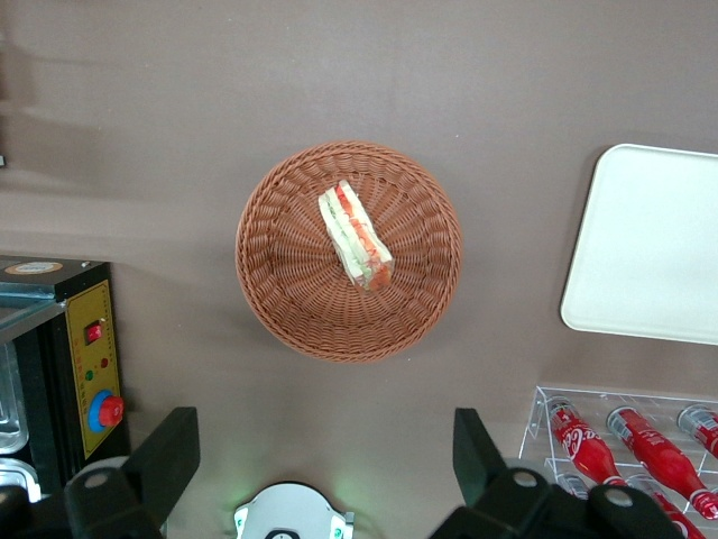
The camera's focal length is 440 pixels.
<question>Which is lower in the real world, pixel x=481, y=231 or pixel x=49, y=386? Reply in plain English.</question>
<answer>It's pixel x=481, y=231.</answer>
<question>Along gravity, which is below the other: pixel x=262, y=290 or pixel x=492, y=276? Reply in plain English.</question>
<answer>Pixel x=492, y=276 is lower.</answer>
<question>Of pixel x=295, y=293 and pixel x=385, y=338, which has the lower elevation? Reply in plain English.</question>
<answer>Pixel x=295, y=293 is lower.</answer>
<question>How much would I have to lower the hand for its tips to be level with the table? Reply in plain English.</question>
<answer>The drop is 46.3 centimetres.</answer>
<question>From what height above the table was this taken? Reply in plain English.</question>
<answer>The camera is at 60.5 centimetres.</answer>
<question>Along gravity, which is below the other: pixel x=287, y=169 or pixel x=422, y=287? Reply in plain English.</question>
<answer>Pixel x=422, y=287 is lower.</answer>
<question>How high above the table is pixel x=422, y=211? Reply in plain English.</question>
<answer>Its height is 2.1 centimetres.</answer>
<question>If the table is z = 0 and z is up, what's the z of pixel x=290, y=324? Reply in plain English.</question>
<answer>Its height is 4.4 centimetres.</answer>
